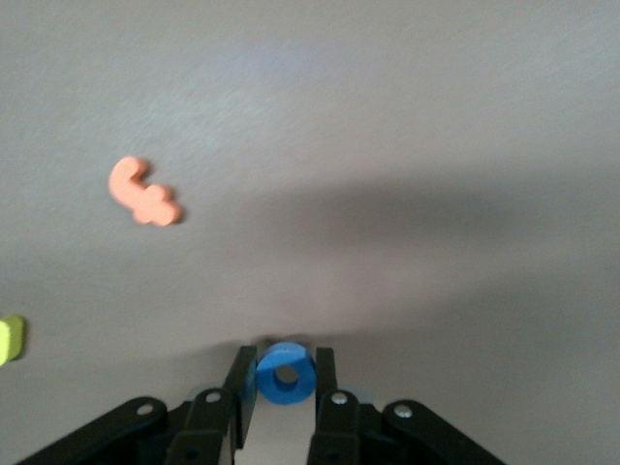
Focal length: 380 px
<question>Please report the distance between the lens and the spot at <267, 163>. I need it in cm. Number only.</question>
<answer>15.6</answer>
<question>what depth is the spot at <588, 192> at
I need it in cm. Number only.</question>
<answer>15.4</answer>
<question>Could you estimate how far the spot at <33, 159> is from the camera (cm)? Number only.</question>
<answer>15.9</answer>
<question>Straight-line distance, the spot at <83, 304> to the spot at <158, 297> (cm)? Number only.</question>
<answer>3.5</answer>
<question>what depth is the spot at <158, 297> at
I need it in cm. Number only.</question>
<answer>16.8</answer>
